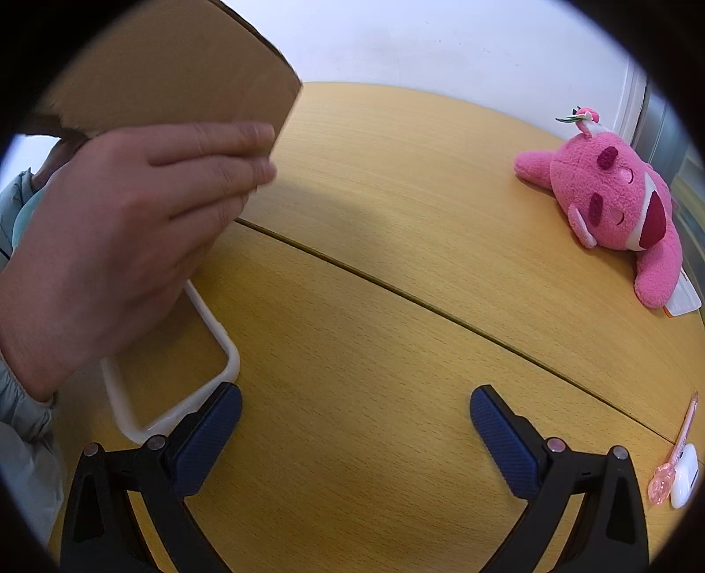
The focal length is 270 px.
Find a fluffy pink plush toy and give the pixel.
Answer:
(617, 206)

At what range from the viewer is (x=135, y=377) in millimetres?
114

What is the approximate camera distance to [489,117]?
18.85 inches

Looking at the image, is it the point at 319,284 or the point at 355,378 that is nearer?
the point at 355,378

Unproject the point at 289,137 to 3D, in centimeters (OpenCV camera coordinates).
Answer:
(-8.8, -22.6, 30.9)

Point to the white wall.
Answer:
(440, 44)

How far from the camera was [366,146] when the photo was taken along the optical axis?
28.3 centimetres

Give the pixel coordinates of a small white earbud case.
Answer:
(685, 478)

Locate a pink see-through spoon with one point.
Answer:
(662, 482)

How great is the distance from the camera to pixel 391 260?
165 millimetres

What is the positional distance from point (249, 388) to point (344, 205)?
5.93 inches

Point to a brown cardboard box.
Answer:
(176, 74)

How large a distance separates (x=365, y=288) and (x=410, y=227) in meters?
0.07

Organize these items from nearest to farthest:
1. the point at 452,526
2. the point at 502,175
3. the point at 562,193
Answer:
the point at 452,526
the point at 562,193
the point at 502,175

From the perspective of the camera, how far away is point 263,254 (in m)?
0.17

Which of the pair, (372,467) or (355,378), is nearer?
(372,467)

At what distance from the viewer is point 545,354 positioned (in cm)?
12.4

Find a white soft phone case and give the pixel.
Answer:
(176, 370)

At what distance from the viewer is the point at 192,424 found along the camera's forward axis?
0.07m

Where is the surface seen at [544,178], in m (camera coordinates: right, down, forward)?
(0.217, -0.144, 0.228)

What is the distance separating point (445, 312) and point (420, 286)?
0.86 inches

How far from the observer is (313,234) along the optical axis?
0.18 meters

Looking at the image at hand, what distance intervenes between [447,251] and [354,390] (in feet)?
0.36
